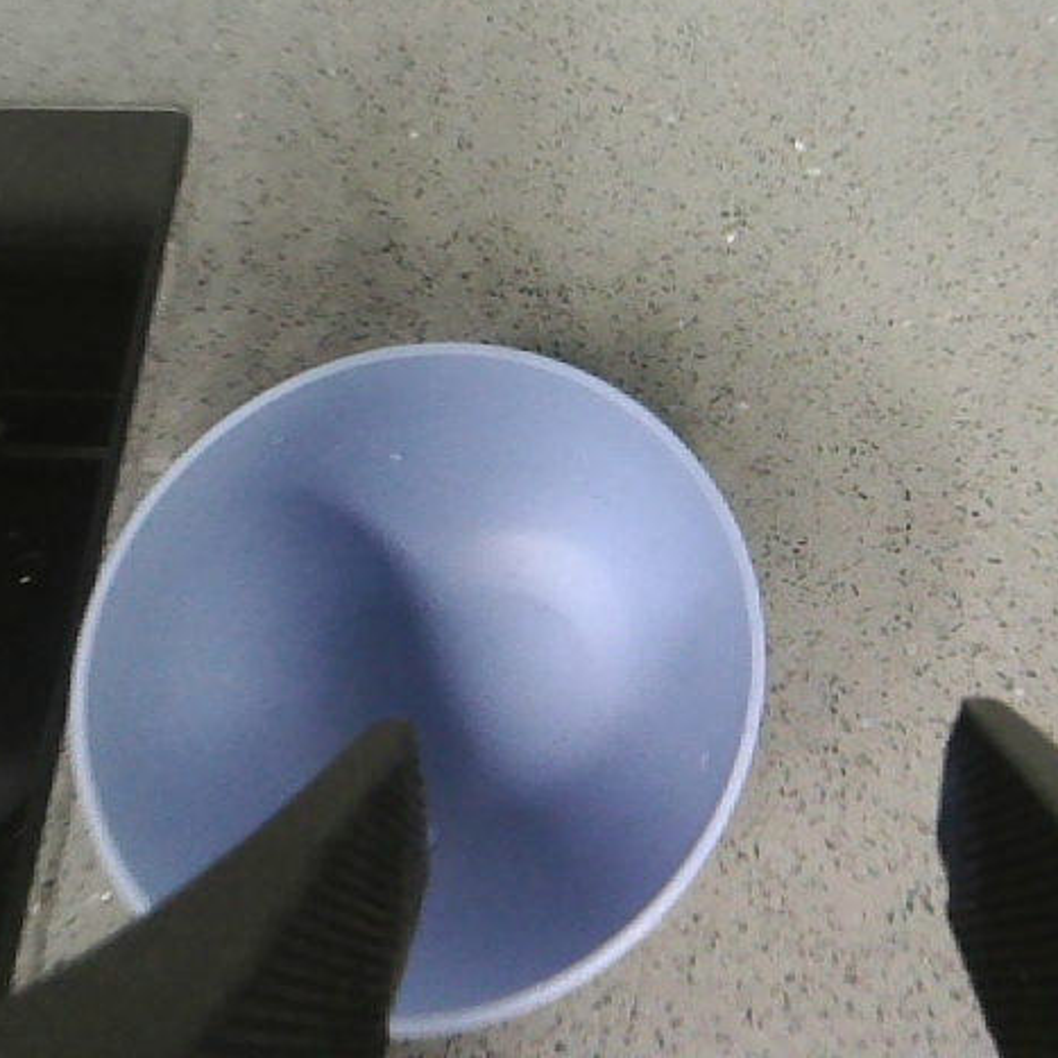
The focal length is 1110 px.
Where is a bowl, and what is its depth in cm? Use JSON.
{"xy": [456, 538], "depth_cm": 30.1}
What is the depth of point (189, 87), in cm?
38.1
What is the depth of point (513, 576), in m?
0.305
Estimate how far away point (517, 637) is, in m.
0.302
